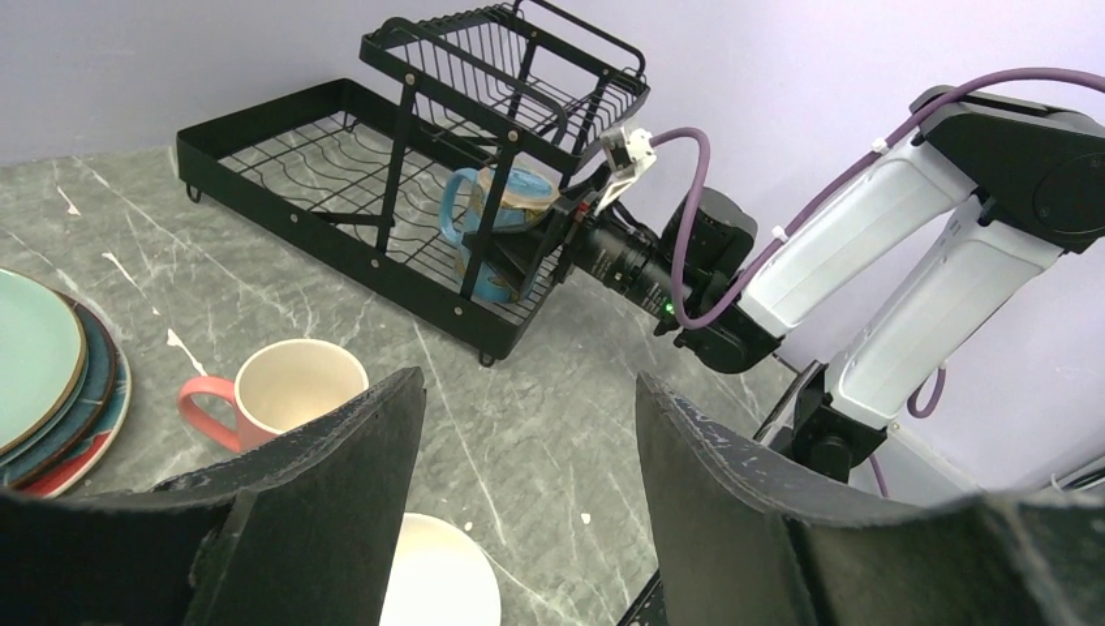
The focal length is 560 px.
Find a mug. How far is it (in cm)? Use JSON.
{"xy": [301, 377], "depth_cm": 40.6}
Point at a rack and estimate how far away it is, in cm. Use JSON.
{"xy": [327, 162], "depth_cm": 72.5}
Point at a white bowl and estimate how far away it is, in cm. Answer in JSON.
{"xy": [443, 587], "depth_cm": 36.9}
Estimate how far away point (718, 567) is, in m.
0.08
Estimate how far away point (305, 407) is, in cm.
42.3
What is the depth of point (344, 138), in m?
0.78
